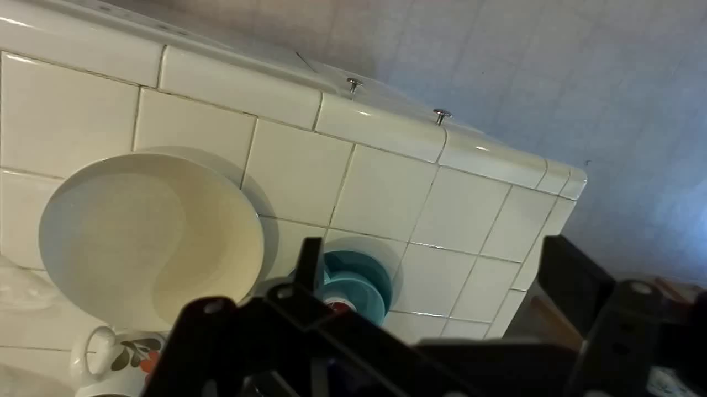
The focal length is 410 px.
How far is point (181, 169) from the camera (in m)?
0.41
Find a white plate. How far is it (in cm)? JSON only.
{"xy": [138, 232], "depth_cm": 44.2}
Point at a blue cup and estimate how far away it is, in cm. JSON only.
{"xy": [368, 296], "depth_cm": 47.8}
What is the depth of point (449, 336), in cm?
62.1
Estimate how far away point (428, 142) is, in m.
0.48
